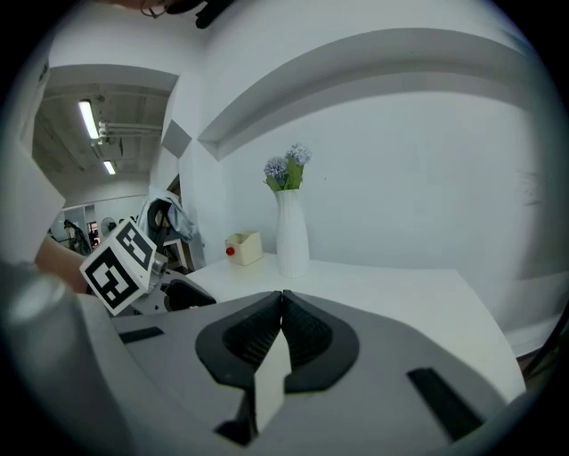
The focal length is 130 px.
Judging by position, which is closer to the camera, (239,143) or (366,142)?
(366,142)

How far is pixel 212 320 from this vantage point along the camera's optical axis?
2.15 inches

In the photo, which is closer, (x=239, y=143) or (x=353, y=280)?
(x=353, y=280)

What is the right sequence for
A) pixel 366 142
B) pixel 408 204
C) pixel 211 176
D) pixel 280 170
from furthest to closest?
pixel 211 176, pixel 366 142, pixel 408 204, pixel 280 170

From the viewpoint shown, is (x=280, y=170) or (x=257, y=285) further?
(x=257, y=285)

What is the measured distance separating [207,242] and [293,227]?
746mm

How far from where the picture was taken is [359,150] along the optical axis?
0.393 metres

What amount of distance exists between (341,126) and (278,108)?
33.9 centimetres

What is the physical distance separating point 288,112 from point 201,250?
37.88 inches

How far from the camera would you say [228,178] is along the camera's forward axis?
2.708 ft

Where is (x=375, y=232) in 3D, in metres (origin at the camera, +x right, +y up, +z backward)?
(0.318, -0.018, -0.418)

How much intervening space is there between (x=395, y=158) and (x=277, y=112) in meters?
0.554

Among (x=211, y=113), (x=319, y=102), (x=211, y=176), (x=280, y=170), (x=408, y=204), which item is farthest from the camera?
(x=211, y=176)

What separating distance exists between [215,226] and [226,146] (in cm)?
55.6

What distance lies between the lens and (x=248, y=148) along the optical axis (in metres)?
0.675

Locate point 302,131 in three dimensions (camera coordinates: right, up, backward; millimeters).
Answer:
(74, 407, -490)

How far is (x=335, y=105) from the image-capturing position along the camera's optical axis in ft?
1.276

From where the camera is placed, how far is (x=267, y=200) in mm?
670

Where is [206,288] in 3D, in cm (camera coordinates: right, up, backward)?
(-22.4, -17.2, -33.6)

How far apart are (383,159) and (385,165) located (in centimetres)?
1.9

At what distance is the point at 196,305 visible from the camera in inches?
8.11

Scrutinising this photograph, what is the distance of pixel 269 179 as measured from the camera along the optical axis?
31.6cm

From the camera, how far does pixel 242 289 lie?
33.0cm
